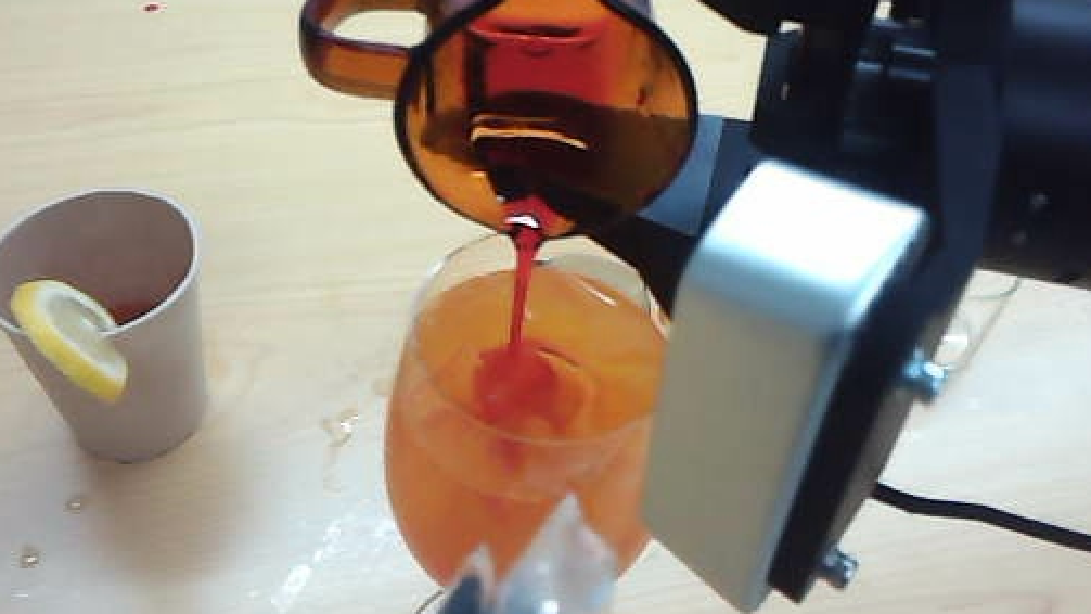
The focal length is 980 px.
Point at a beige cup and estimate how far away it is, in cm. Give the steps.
Position in the image: (124, 244)
Edges: (84, 195), (99, 455)
Apparent span = sqrt((99 - 84)**2 + (455 - 195)**2) = 260 px
Physical span ~ 10.4 cm
Distance = focal length * physical span / apparent span = 980 * 10.4 / 260 = 39.2 cm
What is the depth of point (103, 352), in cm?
32.9
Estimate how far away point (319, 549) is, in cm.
39.0
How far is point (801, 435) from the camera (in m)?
0.122
